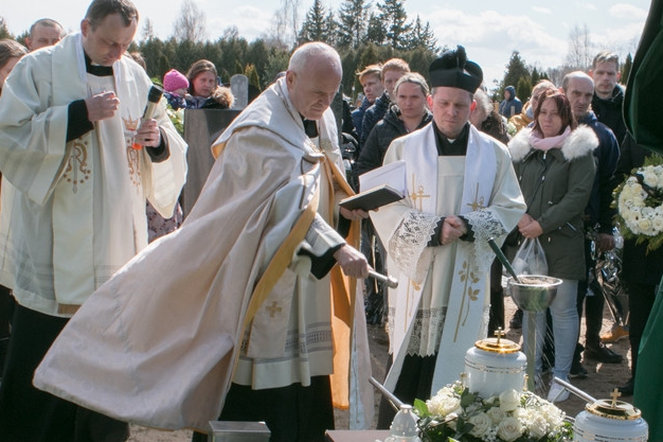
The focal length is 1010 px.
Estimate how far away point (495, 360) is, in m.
3.34
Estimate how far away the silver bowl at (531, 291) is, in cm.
385.9
